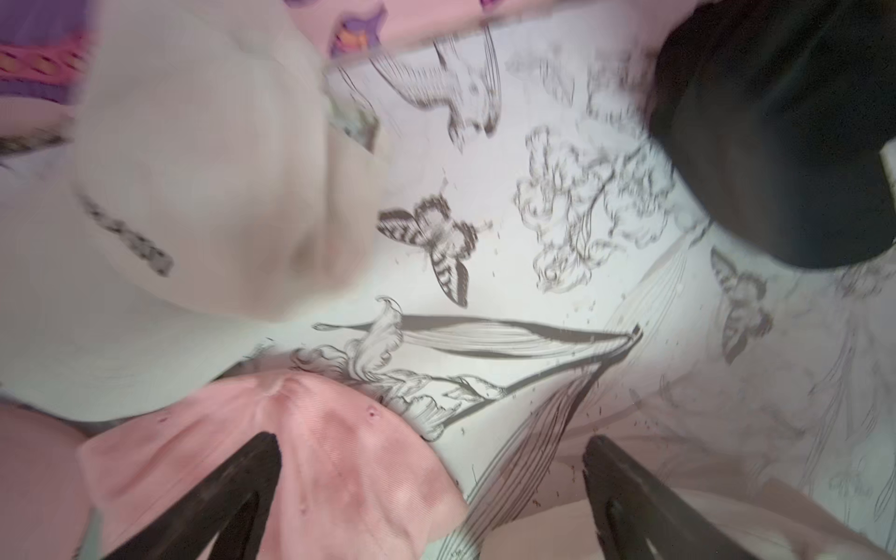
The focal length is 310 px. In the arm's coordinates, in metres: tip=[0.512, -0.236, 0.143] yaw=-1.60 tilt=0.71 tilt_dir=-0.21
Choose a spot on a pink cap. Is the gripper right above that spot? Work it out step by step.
Pink cap: at (368, 498)
Where the gripper would land: (407, 395)
Error right in the picture ≈ -0.023 m
Error up in the picture ≈ -0.043 m
Picture right, in the arm's axes = (cos(yaw), sin(yaw)) = (cos(-1.60), sin(-1.60)) = (-0.029, -1.000)
Picture up, in the arm's axes = (-sin(yaw), cos(yaw)) = (1.000, -0.029)
Move = error right * picture right + error up * picture up = -0.023 * (-0.029, -1.000) + (-0.043) * (1.000, -0.029) = (-0.042, 0.024) m
Goal = tip + move = (0.512, -0.236) + (-0.042, 0.024) = (0.470, -0.212) m
Length of the move = sqrt((-0.042)^2 + 0.024^2) = 0.048 m
Lined up (within 0.02 m)? 0.048 >= 0.02, so no
